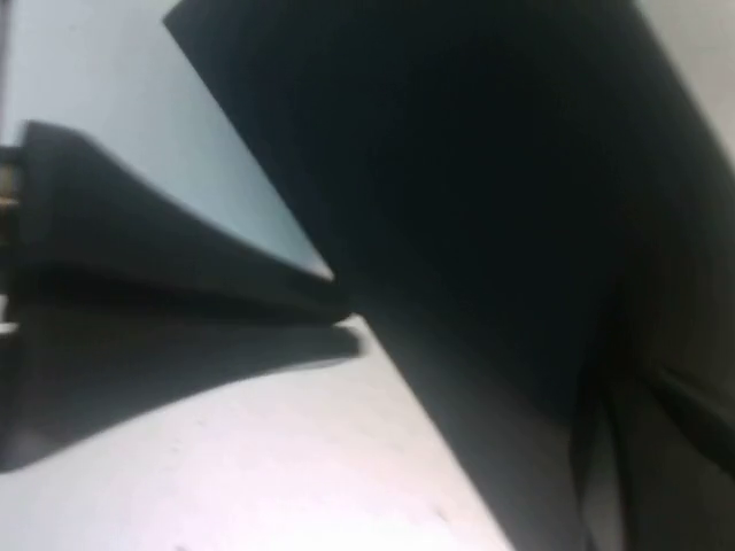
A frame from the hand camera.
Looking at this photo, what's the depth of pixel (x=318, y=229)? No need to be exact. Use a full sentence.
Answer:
The image puts pixel (x=318, y=229) at a depth of 18 cm.
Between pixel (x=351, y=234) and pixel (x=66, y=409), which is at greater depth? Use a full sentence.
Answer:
Out of pixel (x=351, y=234) and pixel (x=66, y=409), the one further from the camera is pixel (x=351, y=234).
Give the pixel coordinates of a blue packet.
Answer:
I don't see the blue packet anywhere in the frame.
